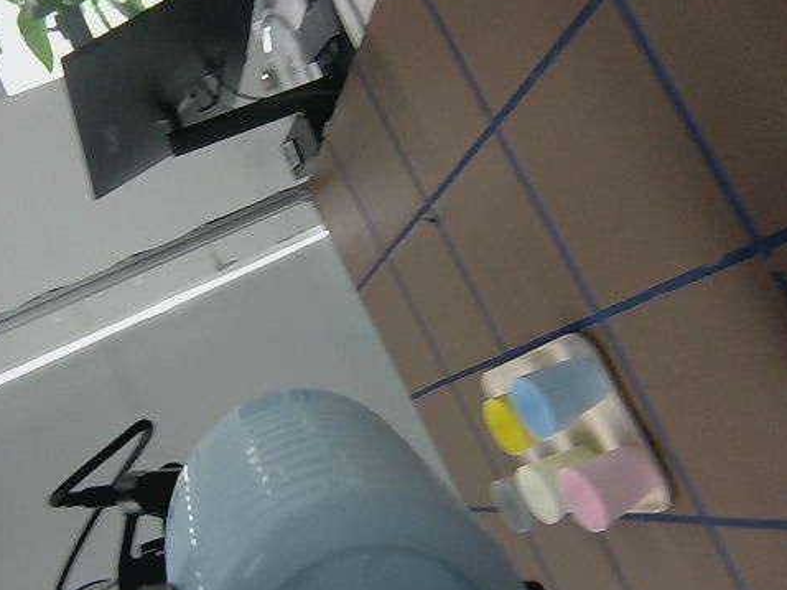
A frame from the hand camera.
object length the cup at (552, 396) (millimetres):
103
the cup at (552, 396) aperture needed (millimetres):
62
